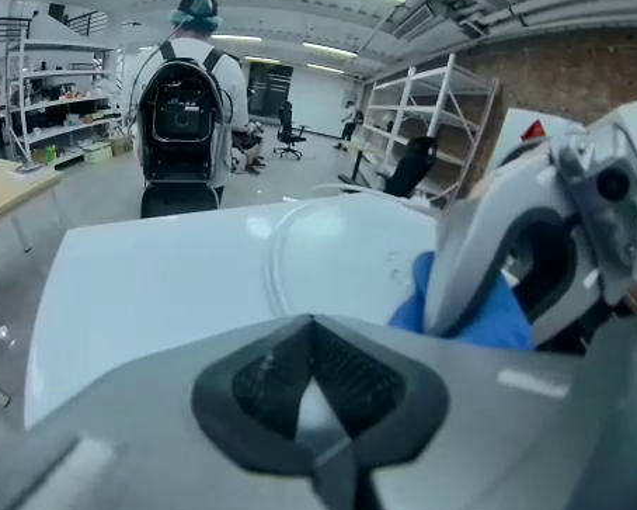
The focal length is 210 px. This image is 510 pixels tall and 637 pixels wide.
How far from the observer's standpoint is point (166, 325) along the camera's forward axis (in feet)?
0.35

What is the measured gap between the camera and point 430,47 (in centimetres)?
202.9

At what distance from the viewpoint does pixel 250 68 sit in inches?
139.27

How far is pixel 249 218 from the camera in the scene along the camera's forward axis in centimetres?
21.3

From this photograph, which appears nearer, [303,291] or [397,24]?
[303,291]

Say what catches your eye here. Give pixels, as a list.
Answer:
- plate (327,257)

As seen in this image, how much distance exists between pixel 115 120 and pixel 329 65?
458.2 cm

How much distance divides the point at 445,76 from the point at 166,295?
2347 millimetres

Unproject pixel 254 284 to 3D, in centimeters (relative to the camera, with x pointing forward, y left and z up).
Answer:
(15.3, 4.7, -2.3)

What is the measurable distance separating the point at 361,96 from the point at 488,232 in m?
5.45

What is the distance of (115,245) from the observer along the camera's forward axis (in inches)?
5.16

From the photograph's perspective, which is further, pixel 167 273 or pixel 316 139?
pixel 316 139

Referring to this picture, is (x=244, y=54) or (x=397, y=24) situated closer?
(x=397, y=24)

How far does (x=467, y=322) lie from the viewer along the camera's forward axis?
0.09m

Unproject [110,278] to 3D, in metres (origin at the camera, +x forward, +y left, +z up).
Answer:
(0.111, 0.144, -0.024)

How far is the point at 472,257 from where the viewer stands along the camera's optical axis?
0.277 ft

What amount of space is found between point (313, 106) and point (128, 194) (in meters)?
4.25

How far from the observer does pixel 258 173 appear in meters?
2.82
